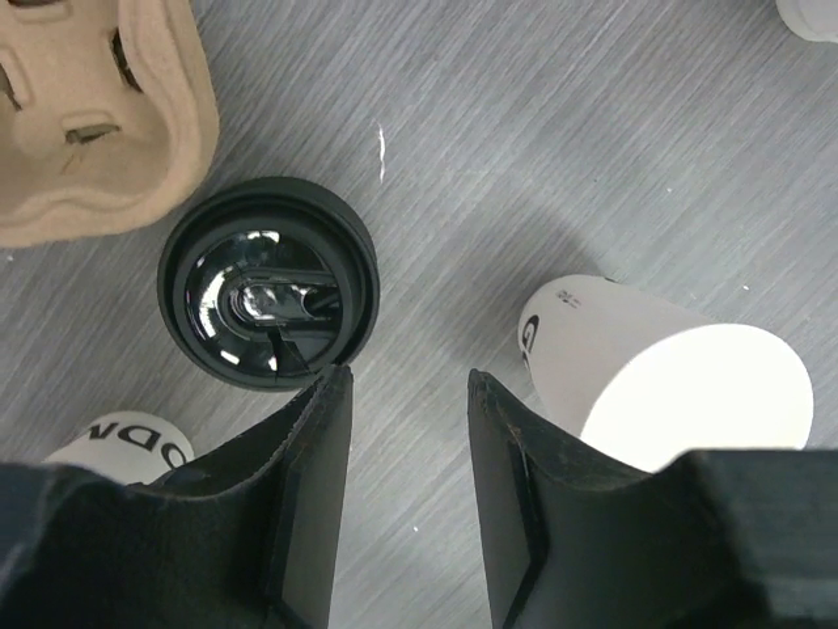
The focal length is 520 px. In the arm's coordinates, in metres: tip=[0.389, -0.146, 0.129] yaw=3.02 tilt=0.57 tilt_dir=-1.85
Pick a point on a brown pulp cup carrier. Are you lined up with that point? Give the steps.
Brown pulp cup carrier: pixel (109, 114)
Where the gripper would land: (388, 281)
Offset right in the picture ≈ -0.106 m
Offset up in the picture ≈ 0.077 m
Picture right, in the arm's axes = (cos(yaw), sin(yaw)) = (cos(3.02), sin(3.02)) = (-0.993, 0.121)
Picture up, in the arm's axes = (-sin(yaw), cos(yaw)) = (-0.121, -0.993)
Move = offset right × picture right + offset up × picture up = -0.106 × (-0.993, 0.121) + 0.077 × (-0.121, -0.993) = (0.096, -0.089) m
Target = tip + move = (0.389, -0.146) + (0.096, -0.089) = (0.485, -0.235) m
Length of the move = √(0.096² + (-0.089)²) = 0.131 m
Lined up (within 0.02 m)? 0.131 ≥ 0.02, so no
